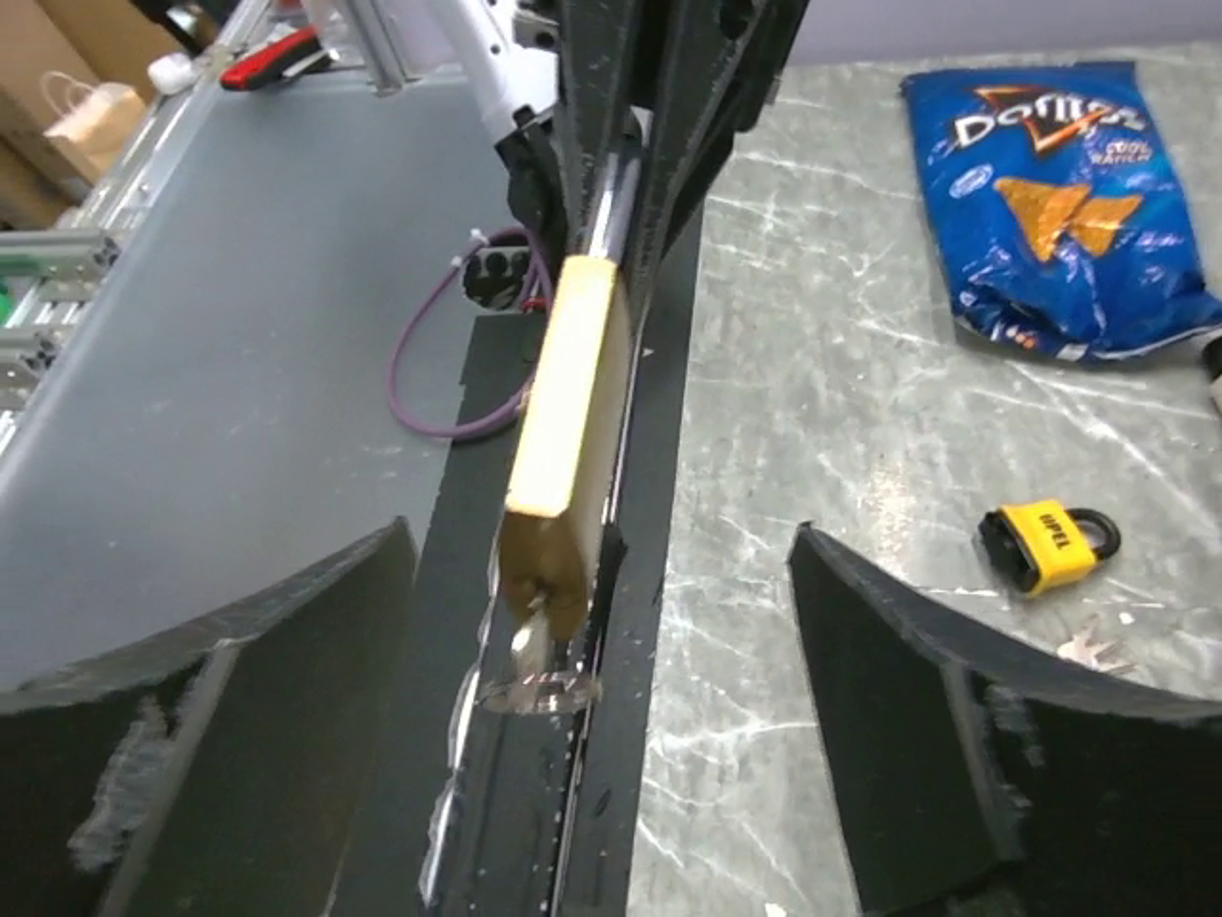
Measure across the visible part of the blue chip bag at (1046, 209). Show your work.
Physical size ~ 16.3 cm
Edges: (936, 238), (1175, 177)
Size in the image = sqrt((1175 - 936)**2 + (238 - 177)**2) = 247 px
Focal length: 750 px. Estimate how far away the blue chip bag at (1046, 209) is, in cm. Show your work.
Distance from the camera = focal length * physical size / size in the image = 750 * 16.3 / 247 = 49.5 cm
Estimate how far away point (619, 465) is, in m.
0.506
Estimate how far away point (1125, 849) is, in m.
0.055
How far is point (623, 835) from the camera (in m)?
0.390
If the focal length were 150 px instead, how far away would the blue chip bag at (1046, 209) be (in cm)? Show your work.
Distance from the camera = focal length * physical size / size in the image = 150 * 16.3 / 247 = 9.9 cm
